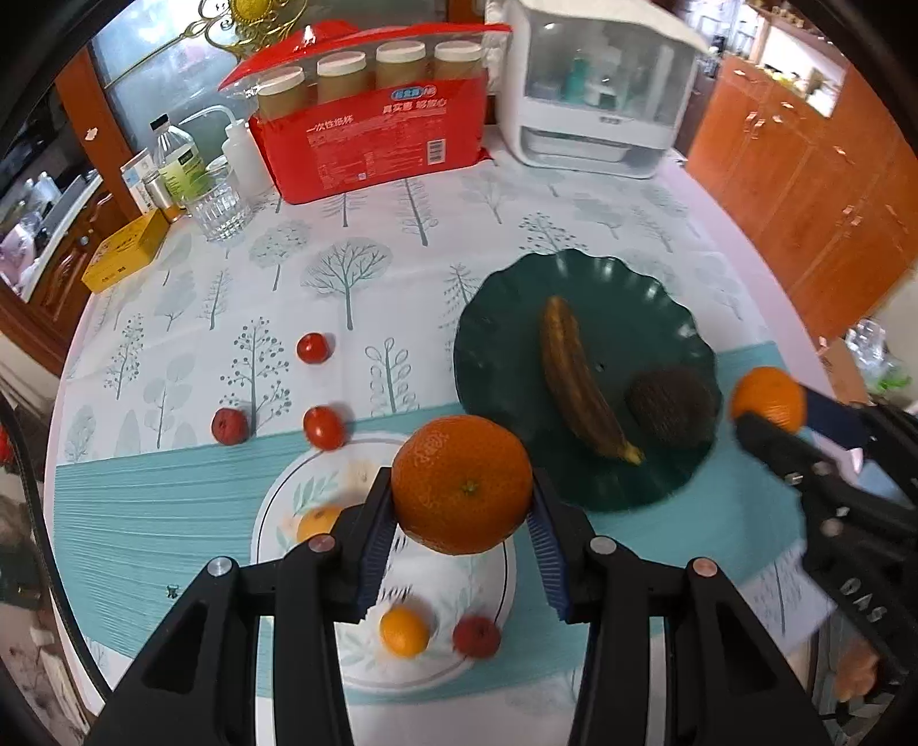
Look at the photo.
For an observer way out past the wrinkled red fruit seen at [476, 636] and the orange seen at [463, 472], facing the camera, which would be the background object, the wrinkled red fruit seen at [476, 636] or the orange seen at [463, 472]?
The orange.
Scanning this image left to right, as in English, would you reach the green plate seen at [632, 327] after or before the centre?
After.
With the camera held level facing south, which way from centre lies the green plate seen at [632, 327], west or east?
West.
